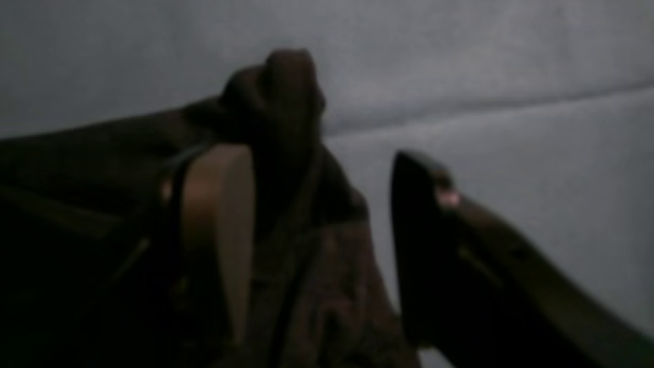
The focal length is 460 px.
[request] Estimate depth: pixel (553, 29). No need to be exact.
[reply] approx. 27 centimeters
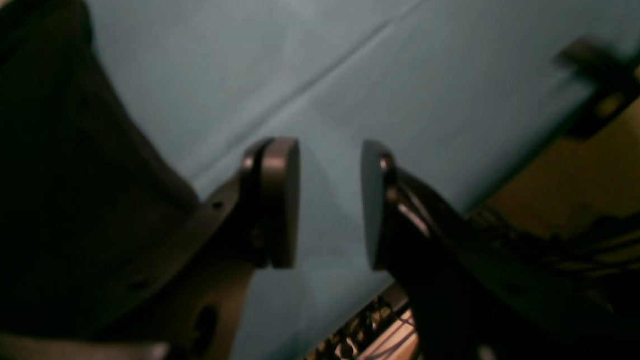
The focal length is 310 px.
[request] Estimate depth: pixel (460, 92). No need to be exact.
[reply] approx. 25 centimeters
